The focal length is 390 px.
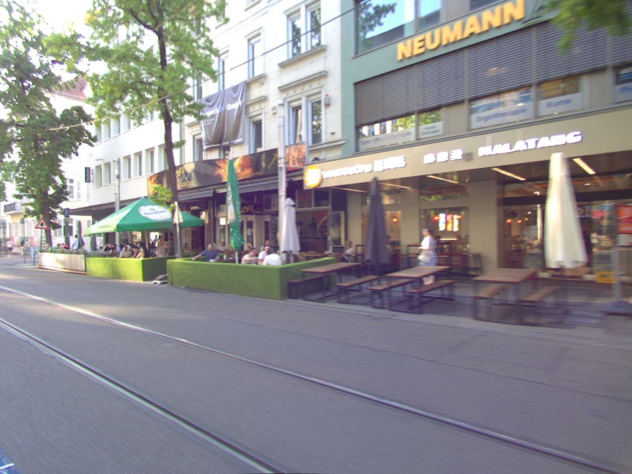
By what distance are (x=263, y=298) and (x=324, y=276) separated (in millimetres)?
1951

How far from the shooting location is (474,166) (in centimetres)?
976

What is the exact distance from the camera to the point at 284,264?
37.9ft

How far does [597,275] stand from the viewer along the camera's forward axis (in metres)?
10.9

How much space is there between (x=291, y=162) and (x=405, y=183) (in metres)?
3.97

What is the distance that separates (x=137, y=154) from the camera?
25.7 metres

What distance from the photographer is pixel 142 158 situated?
25.0 meters

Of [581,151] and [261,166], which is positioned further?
[261,166]

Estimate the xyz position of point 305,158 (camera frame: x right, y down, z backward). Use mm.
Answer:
(-354, -2598, -13469)

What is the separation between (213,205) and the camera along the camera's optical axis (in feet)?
67.7

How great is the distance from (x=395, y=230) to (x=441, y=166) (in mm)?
6847

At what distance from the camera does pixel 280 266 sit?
10380 millimetres

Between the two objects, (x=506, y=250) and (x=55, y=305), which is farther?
(x=506, y=250)

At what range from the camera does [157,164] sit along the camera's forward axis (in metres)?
23.8

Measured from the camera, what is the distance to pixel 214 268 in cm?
1157

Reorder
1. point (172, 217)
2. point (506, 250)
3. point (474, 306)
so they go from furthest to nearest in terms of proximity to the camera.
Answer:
point (172, 217) > point (506, 250) > point (474, 306)

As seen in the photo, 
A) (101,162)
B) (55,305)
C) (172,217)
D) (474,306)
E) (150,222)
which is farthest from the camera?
(101,162)

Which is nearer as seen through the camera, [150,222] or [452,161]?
[452,161]

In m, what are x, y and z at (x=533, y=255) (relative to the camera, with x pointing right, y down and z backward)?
(6.50, 0.54, -12.36)

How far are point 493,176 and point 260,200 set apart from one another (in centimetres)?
1007

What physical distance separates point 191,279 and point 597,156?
1094cm

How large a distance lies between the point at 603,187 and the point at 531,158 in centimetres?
1101

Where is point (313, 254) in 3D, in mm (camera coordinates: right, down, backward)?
(-124, 641, -15310)
